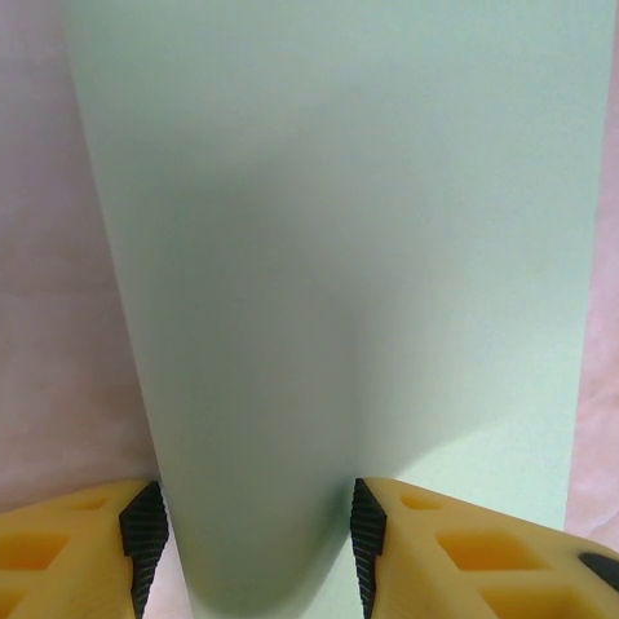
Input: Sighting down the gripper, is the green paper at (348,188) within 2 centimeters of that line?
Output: No
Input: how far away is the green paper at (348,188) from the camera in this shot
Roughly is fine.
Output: Approx. 8 centimeters
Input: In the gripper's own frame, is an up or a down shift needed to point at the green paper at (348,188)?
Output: Up
